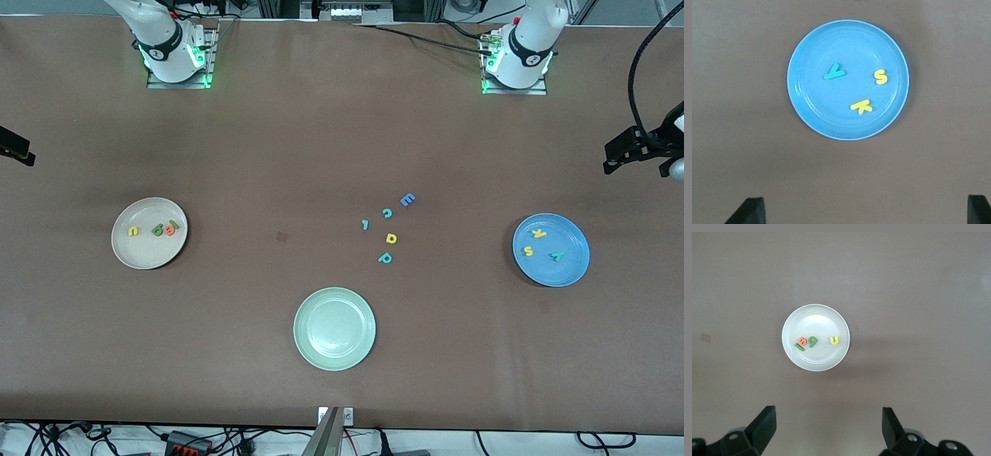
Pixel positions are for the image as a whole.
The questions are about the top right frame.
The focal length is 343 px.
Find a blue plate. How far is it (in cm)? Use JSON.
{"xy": [810, 107], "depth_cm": 57.3}
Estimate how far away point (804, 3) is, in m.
0.566
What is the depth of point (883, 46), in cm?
56.6
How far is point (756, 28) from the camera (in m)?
0.568
